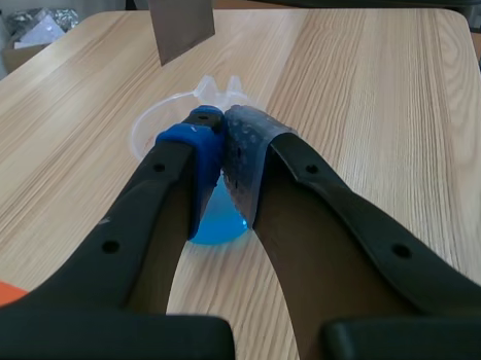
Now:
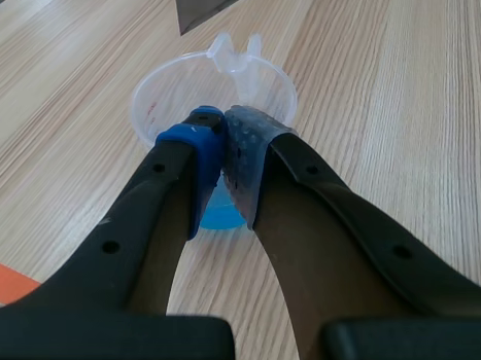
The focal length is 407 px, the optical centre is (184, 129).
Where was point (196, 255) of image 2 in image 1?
[193, 269]
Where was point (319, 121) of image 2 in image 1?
hidden
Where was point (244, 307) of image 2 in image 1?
[237, 309]
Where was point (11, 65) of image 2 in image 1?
[25, 121]
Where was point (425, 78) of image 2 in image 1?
[392, 109]
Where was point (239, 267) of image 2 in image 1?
[232, 276]
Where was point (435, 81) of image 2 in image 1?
[400, 111]
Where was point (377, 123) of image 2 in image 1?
[350, 149]
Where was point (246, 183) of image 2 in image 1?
on the gripper
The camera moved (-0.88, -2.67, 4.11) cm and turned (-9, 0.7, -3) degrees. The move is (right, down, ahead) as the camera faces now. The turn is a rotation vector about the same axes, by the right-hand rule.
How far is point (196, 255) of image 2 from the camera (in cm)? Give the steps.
Same point in image 1: (193, 269)
Lens distortion: small
Without the rotation = (193, 269) rotated by (9, -0.7, 3) degrees = (182, 201)
Parallax in y = 201 - 255 = -54 px
Pixels from centre = 201 - 129 = 72 px
Depth = (focal length * move down - pixels from centre * move ahead) / parallax = (407 * (-2.67) - 72 * 4.11) / (-54) = (-1086.69 - 295.92) / (-54) = -1382.61 / (-54) = 25.6 cm
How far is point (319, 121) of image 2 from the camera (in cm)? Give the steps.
Same point in image 1: hidden, so can't triangulate
Estimated depth ≈ 32.4 cm
